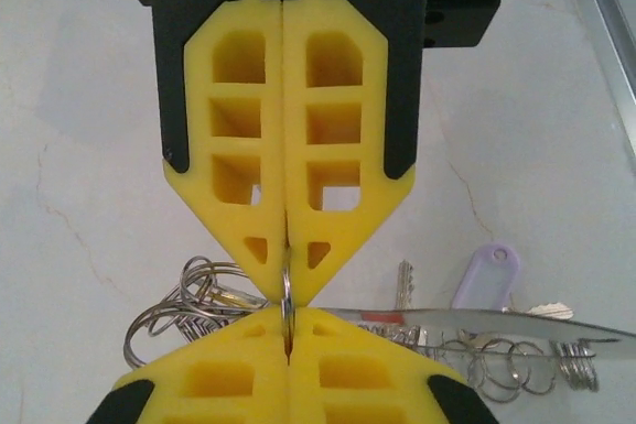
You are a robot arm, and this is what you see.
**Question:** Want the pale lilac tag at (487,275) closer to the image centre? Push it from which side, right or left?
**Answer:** Right.

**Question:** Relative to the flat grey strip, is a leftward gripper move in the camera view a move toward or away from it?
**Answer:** Away from.

